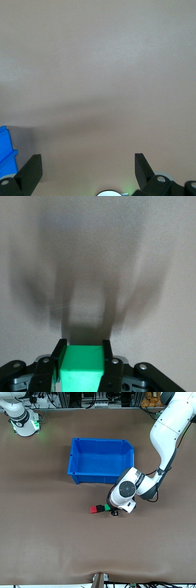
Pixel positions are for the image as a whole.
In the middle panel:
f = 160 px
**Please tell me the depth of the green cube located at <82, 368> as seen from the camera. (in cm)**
11.4 cm

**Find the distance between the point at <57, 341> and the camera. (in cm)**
16.4 cm

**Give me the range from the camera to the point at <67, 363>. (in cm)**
11.9 cm

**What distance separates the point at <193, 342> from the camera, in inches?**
6.3 in

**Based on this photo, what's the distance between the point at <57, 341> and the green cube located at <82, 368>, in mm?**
60 mm

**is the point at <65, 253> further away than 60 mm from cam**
yes

